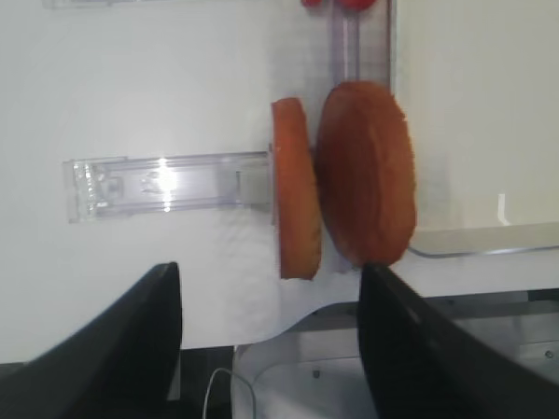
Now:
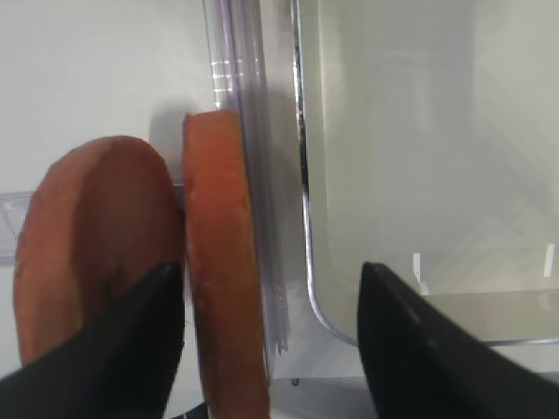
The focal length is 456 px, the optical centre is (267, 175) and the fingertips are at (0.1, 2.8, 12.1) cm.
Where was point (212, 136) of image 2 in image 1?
[376, 92]
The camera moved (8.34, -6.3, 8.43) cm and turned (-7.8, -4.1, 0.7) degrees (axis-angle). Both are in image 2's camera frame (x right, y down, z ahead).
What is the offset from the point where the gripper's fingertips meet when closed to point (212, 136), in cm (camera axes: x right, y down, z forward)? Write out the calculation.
In image 1: (376, 92)
Lens distortion: small
Corrected for the turn = (376, 92) rotated by (7.8, 4.1, -0.7) degrees = (414, 22)
Shift in x = 414 − 212 = 202 px
Pixels from centre = 414 − 267 = 147 px
Depth = (focal length × move right − pixels from centre × move ahead) / shift = (456 × 8.34 − 147 × 8.43) / 202 = (3803.04 − 1239.21) / 202 = 2563.83 / 202 = 12.7 cm
Right of the camera = (x − centre x) × depth / focal length = (212 − 267) × 12.7 / 456 = -1.5 cm
Down from the camera = (y − centre y) × depth / focal length = (136 − 175) × 12.7 / 456 = -1.1 cm
Offset = (right, down, depth) − fingertips = (-1.5, -1.1, 12.7) − (0.1, 2.8, 12.1) = (-1.6, -3.9, 0.6) cm
If I closed now, would that point be between the fingertips? no
